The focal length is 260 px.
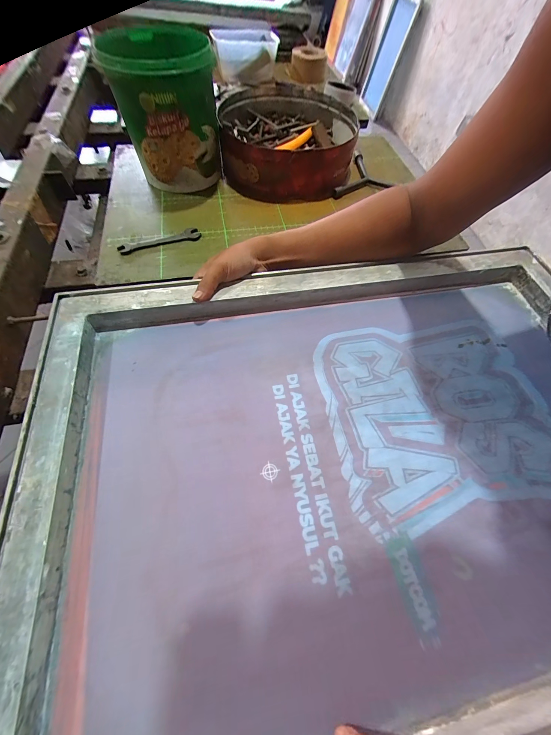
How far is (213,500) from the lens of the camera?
0.25 meters

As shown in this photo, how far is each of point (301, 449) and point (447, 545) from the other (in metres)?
0.16

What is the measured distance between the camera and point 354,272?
1.184 feet

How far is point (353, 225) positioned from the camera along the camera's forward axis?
1.150 feet

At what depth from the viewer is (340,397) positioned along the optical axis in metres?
0.30

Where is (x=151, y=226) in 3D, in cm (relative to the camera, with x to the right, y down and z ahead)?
(-20.6, -23.3, 43.1)

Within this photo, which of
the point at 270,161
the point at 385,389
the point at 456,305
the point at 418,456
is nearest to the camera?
the point at 418,456

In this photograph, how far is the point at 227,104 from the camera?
1.591 feet

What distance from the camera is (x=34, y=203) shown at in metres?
0.39

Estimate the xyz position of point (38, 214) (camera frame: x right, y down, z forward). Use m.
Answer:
(-0.357, -0.231, 0.394)

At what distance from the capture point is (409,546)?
239 millimetres

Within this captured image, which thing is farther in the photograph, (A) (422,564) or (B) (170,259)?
(B) (170,259)

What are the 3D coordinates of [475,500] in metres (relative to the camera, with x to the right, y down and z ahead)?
(0.198, 0.132, 0.258)

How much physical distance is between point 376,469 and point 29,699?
30.7 cm

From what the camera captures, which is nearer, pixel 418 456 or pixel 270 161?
pixel 418 456

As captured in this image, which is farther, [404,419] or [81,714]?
[404,419]

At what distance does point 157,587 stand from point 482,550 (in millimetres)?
290

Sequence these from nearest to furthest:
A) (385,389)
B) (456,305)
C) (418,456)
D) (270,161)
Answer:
(418,456), (385,389), (456,305), (270,161)

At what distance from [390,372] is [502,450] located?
0.459ft

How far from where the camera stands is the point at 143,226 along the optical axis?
1.411ft

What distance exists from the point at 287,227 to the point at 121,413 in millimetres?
384

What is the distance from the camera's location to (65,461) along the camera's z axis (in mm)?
240

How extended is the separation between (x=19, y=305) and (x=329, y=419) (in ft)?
1.35
